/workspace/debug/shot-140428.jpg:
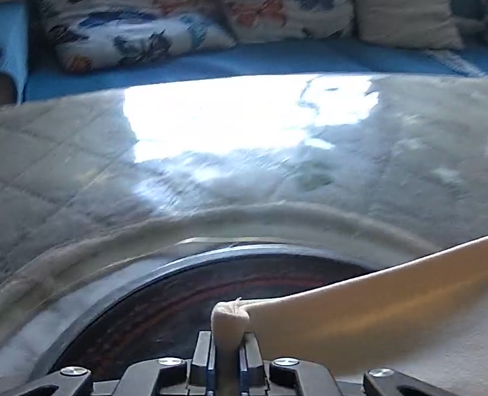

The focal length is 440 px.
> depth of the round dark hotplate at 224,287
21.3 centimeters
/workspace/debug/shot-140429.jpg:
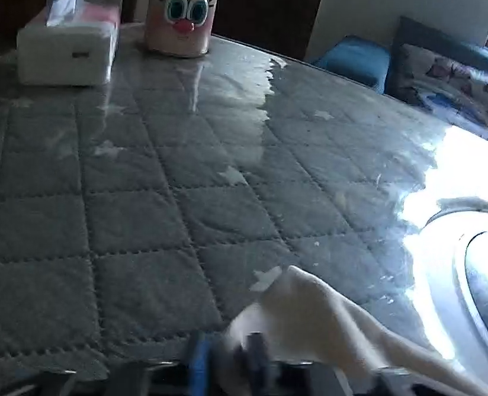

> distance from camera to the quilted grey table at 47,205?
23.6 centimeters
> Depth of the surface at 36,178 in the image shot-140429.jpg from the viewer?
25.5 centimeters
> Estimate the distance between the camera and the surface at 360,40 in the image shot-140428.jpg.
181.3 centimeters
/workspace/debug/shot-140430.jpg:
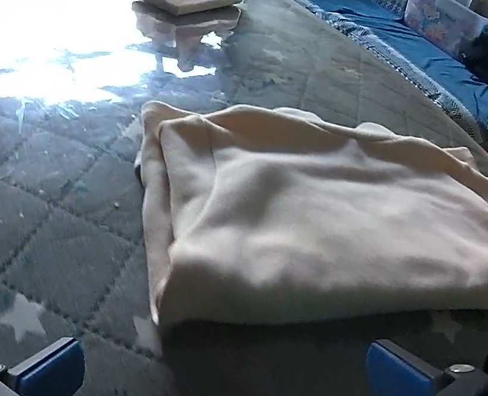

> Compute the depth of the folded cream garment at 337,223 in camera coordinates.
23.4 centimeters
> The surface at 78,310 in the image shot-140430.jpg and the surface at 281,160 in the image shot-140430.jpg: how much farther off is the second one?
7.2 centimeters
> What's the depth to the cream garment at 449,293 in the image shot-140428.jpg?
20.3 centimeters
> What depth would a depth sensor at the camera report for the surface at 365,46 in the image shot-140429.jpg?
162.3 centimeters
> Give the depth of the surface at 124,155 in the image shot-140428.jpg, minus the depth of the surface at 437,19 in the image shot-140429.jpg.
-146.1 centimeters
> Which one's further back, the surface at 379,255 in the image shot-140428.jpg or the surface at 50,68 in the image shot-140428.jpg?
the surface at 50,68 in the image shot-140428.jpg
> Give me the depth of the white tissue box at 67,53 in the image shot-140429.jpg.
36.6 centimeters
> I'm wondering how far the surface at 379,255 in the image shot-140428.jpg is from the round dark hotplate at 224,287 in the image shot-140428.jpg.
9.1 centimeters
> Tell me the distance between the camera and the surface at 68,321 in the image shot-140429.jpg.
17.5 centimeters
